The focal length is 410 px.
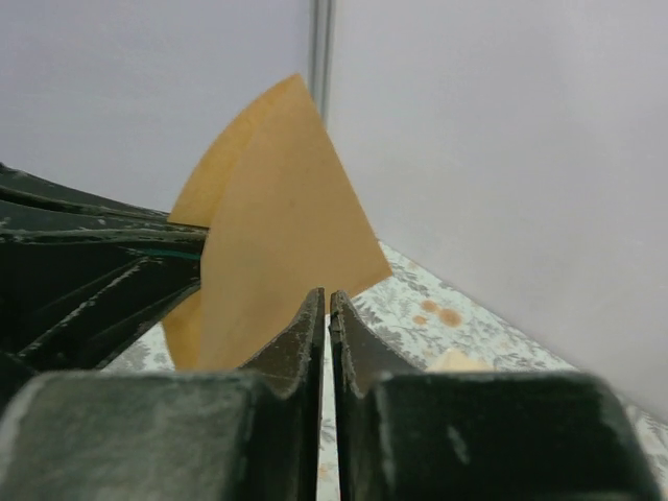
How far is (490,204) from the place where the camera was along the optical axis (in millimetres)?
639

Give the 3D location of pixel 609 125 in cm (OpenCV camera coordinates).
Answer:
(33.0, -15.0, 48.2)

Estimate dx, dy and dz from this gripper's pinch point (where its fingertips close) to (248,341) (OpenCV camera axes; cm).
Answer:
(-3.2, 1.9, 1.9)

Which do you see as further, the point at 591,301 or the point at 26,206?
the point at 591,301

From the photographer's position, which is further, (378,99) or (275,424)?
(378,99)

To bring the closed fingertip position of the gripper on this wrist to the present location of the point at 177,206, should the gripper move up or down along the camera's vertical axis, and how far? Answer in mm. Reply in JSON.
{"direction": "up", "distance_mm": 34}

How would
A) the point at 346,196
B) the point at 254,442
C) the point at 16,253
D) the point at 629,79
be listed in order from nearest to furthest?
the point at 254,442 → the point at 16,253 → the point at 346,196 → the point at 629,79

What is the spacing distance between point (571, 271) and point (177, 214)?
1.997 feet

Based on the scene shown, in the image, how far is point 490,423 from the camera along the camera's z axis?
0.031 m

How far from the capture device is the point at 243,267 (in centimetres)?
15.1

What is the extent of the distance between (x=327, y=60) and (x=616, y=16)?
1.411 feet

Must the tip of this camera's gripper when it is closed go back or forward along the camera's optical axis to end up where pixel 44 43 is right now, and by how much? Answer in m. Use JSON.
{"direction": "forward", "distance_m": 0.285}

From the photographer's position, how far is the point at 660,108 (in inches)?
17.44

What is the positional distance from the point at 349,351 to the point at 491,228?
2.046 ft

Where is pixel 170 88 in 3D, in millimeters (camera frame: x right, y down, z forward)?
(-223, -226, 561)

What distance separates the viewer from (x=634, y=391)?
2.003 ft

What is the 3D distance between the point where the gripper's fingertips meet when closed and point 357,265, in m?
0.036

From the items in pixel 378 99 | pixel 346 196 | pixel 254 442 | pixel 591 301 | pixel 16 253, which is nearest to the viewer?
pixel 254 442

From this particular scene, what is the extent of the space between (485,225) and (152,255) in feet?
1.996

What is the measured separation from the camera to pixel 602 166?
50.7cm

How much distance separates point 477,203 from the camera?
0.653 meters

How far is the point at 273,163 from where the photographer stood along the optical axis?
0.138m

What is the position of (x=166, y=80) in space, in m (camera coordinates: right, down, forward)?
(-0.225, -0.232, 0.551)

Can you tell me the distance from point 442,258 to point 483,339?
16.3cm

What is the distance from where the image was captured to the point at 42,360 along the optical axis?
0.132 metres

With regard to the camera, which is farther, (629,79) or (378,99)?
(378,99)

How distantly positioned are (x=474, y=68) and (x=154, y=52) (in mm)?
426
